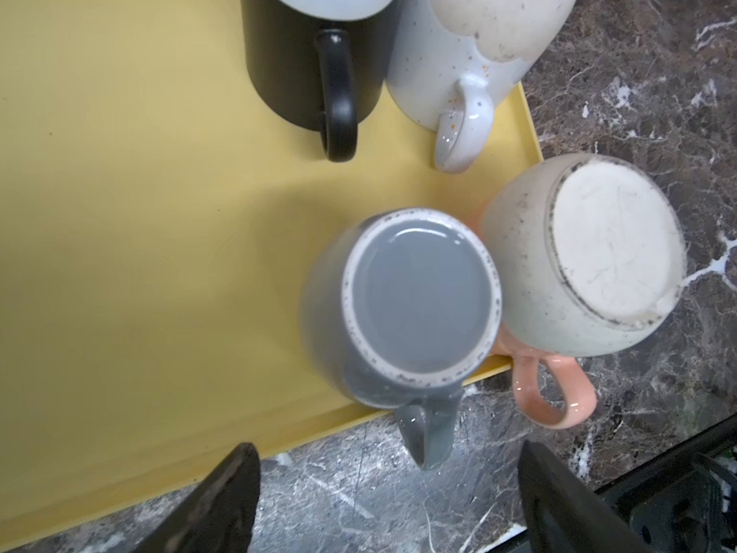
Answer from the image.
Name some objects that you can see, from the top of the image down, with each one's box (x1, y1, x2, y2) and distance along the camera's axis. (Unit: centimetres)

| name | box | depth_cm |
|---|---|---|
| white mug | [470, 154, 686, 428] | 12.9 |
| gray mug | [300, 208, 501, 470] | 10.0 |

